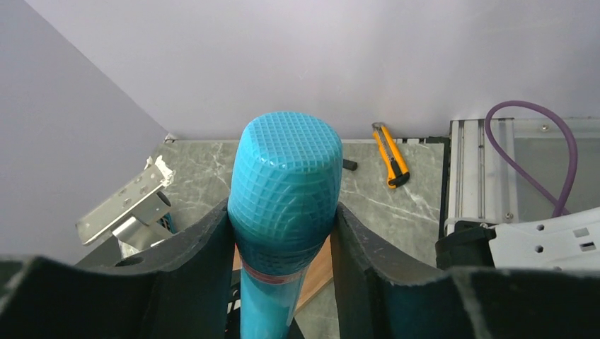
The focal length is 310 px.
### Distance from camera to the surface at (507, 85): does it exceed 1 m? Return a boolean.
false

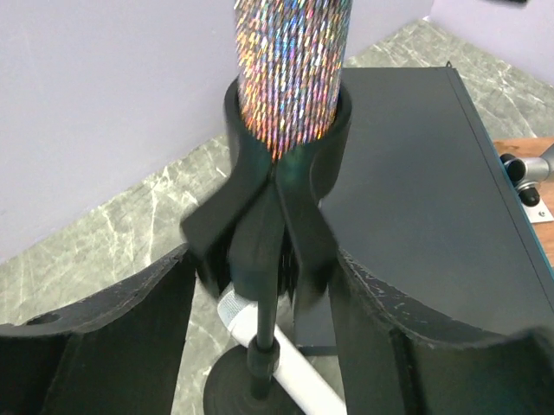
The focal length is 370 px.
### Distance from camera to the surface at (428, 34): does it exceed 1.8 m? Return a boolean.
false

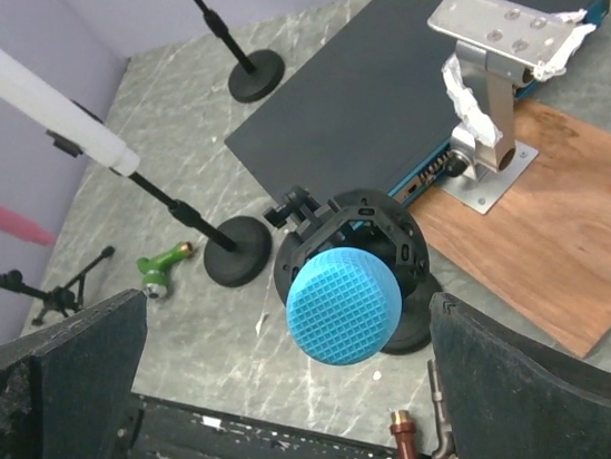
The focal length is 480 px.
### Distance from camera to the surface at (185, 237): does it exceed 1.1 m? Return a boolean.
false

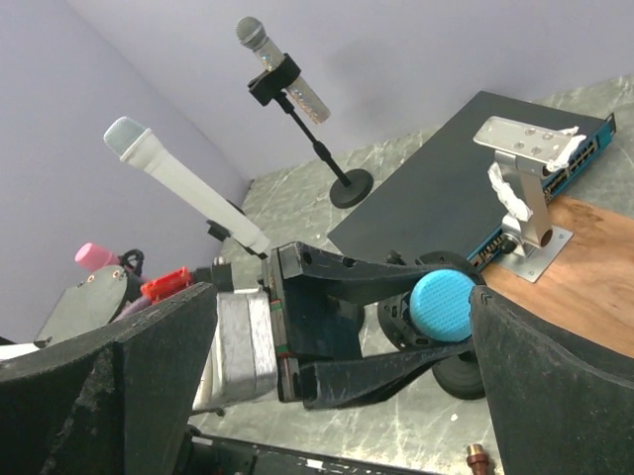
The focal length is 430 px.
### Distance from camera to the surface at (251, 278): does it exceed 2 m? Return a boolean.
false

